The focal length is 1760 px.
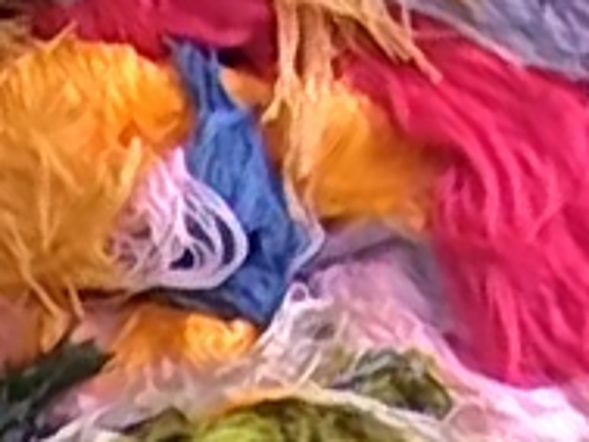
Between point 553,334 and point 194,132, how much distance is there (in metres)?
0.17

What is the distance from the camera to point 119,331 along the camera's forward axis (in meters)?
0.71

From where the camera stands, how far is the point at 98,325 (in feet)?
2.33

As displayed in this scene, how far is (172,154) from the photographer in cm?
71.3

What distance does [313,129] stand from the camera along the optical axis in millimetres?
728

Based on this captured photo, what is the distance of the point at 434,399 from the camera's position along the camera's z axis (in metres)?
0.67

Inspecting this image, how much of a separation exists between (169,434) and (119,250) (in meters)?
0.11

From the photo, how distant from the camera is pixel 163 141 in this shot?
739 mm

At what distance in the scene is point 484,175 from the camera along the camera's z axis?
27.84 inches

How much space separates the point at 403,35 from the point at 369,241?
88 mm

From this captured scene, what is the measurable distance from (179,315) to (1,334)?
3.03 inches

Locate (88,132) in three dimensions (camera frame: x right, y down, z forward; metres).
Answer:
(-0.084, -0.036, 0.718)

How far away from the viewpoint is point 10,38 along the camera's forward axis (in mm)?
745

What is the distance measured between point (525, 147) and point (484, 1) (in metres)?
0.07

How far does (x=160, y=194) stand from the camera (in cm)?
69.4

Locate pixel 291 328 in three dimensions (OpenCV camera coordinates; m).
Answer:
(-0.001, 0.042, 0.695)

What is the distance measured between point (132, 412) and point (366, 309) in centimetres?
11.3

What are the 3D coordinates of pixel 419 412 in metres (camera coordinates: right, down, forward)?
(0.046, 0.072, 0.665)
